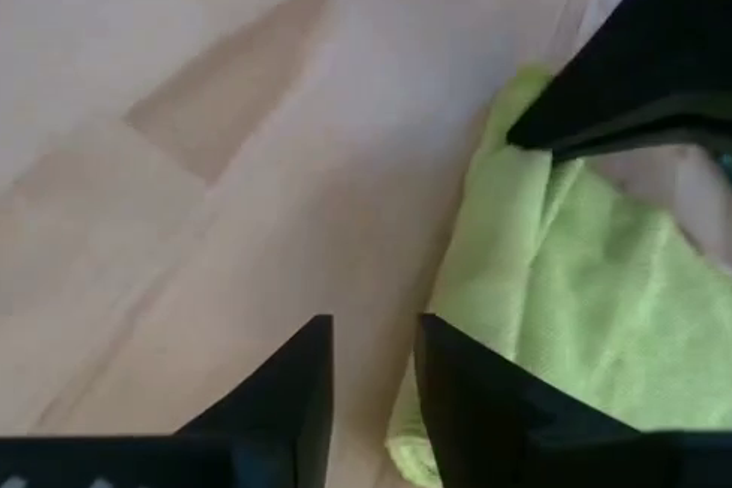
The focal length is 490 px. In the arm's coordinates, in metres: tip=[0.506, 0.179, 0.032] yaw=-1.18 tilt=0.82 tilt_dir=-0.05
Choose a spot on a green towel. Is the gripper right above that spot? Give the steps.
Green towel: pixel (575, 285)
Spot straight below the gripper: (318, 354)
Error right in the picture ≈ 0.102 m
Error up in the picture ≈ 0.032 m
Picture right, in the arm's axes = (cos(yaw), sin(yaw)) = (cos(-1.18), sin(-1.18)) = (0.381, -0.925)
Picture up, in the arm's axes = (-sin(yaw), cos(yaw)) = (0.925, 0.381)
Move = error right × picture right + error up × picture up = 0.102 × (0.381, -0.925) + 0.032 × (0.925, 0.381) = (0.068, -0.082) m
Goal = tip + move = (0.506, 0.179) + (0.068, -0.082) = (0.574, 0.097) m
Distance to move = √(0.068² + (-0.082)²) = 0.107 m
Lined up (within 0.02 m)? 0.107 ≥ 0.02, so no
